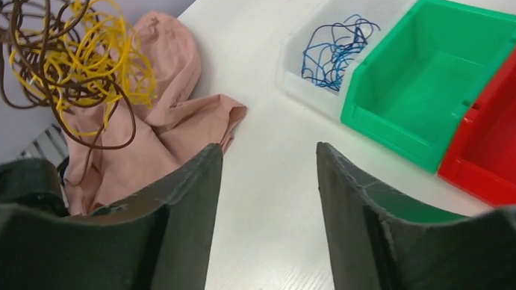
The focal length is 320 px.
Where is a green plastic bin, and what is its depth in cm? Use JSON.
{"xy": [425, 72], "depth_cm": 42.0}
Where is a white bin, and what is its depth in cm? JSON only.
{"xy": [381, 4], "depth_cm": 44.0}
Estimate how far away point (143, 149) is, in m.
0.474
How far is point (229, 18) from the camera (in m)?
0.662
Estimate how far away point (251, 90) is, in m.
0.519
